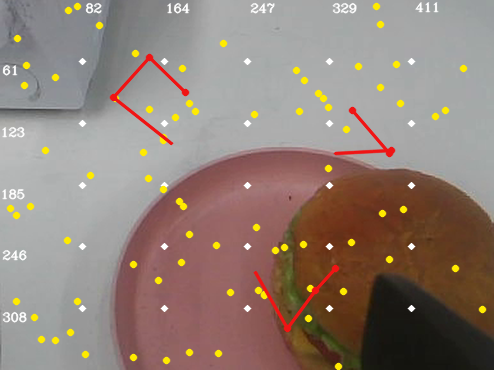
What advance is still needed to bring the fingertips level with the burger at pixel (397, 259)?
Still 0.148 metres.
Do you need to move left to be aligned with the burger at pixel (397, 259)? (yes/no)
no
